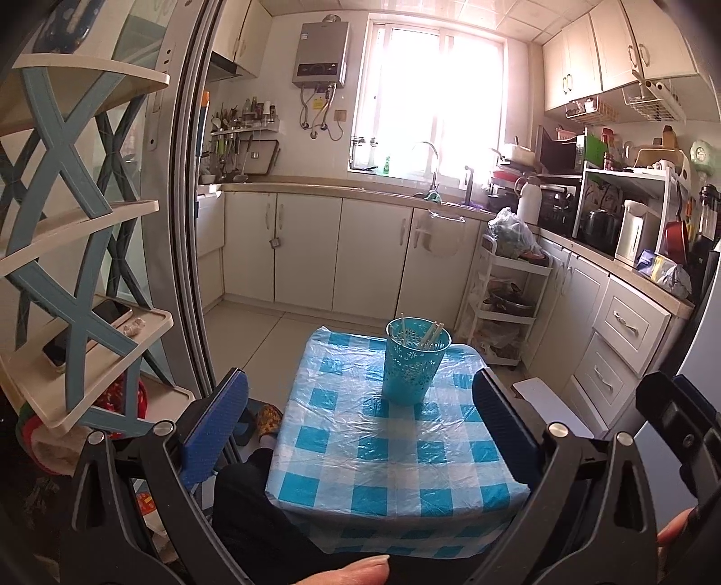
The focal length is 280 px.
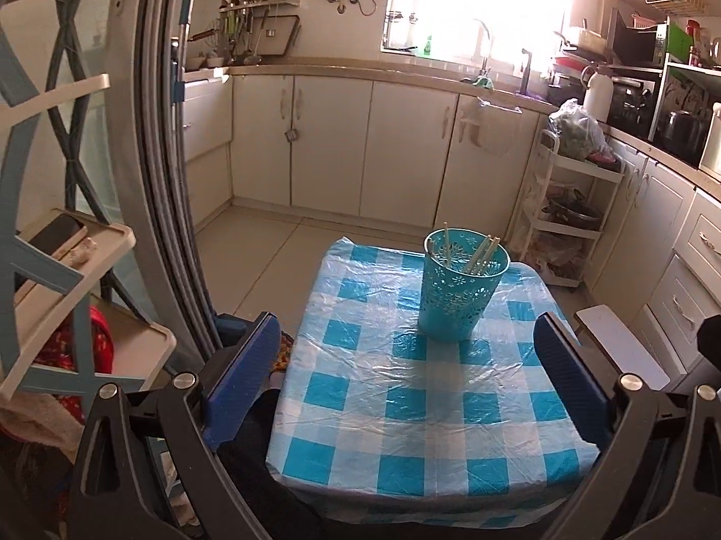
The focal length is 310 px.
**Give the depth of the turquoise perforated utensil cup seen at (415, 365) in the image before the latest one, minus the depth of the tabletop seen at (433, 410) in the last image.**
13 cm

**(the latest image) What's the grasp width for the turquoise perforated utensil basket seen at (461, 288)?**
11 cm

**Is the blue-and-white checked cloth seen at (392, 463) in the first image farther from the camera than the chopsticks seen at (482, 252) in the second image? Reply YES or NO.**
NO

